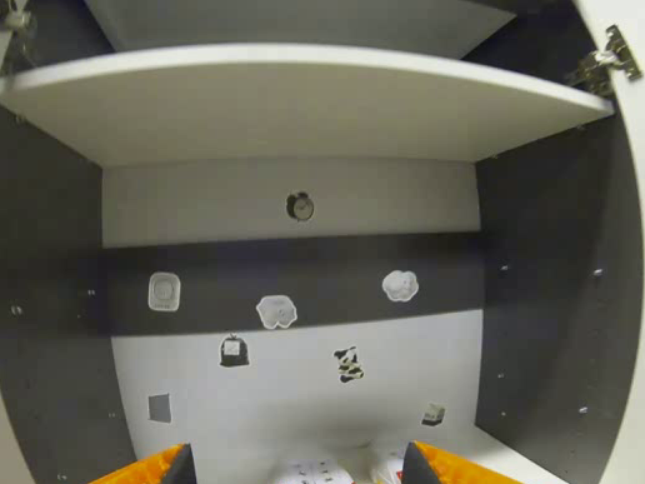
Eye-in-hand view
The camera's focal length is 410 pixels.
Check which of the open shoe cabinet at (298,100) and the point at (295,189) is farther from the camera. point at (295,189)
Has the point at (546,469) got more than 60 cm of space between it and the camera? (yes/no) no
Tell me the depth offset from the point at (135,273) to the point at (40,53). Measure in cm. -21.4
